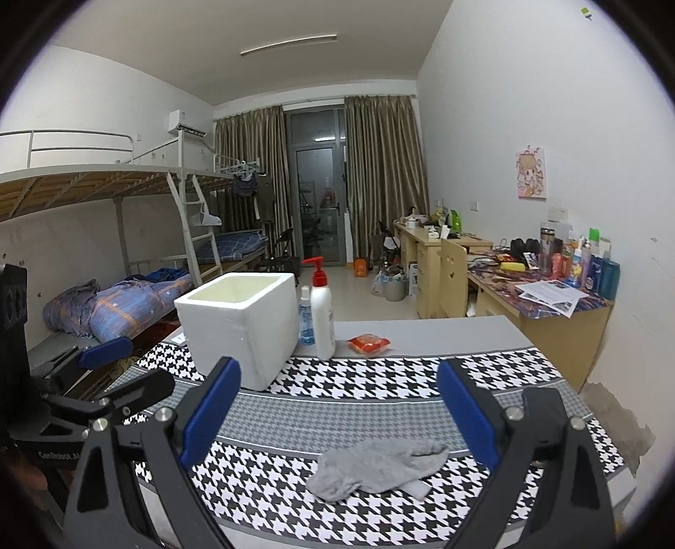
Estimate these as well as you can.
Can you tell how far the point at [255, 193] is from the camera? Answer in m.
Approximately 3.19 meters
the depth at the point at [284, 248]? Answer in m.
Approximately 3.47 meters
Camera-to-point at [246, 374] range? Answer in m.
Approximately 0.40 meters
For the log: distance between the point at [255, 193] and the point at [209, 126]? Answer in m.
Approximately 1.81 meters
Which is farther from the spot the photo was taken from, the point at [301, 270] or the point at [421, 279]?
The point at [301, 270]
